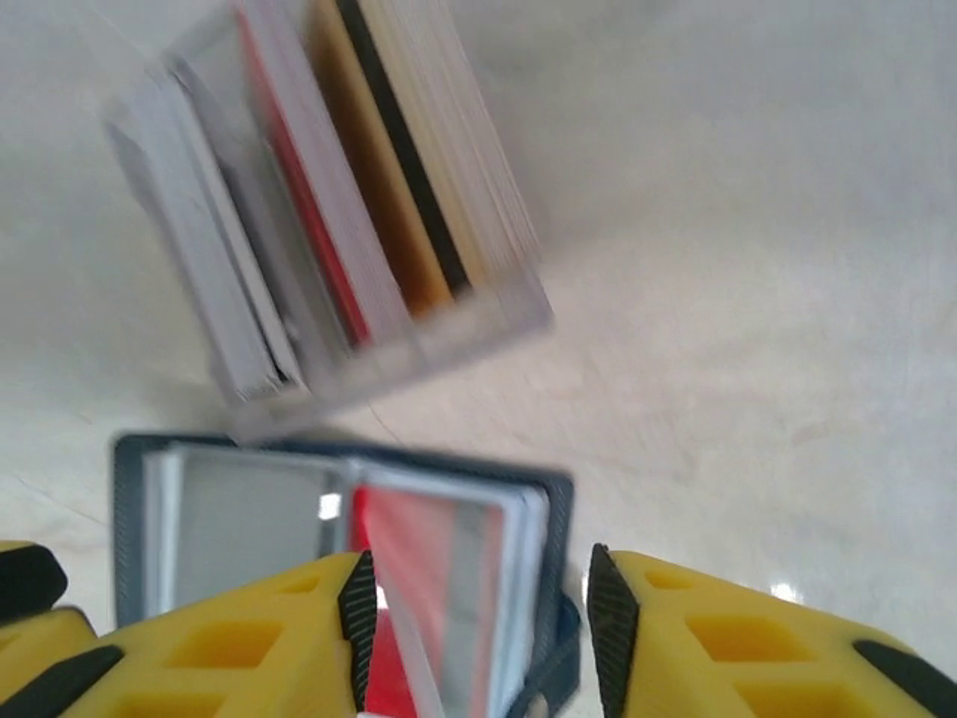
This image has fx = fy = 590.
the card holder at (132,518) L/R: left
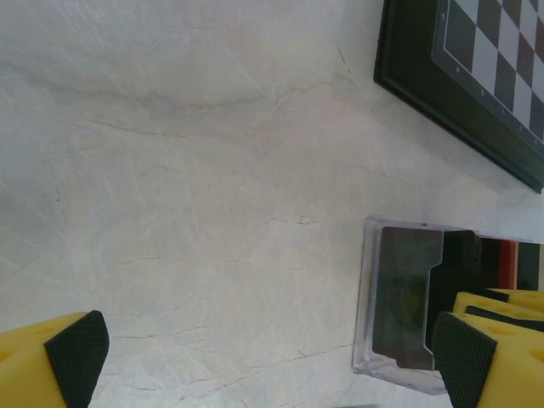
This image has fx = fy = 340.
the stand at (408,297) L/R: right
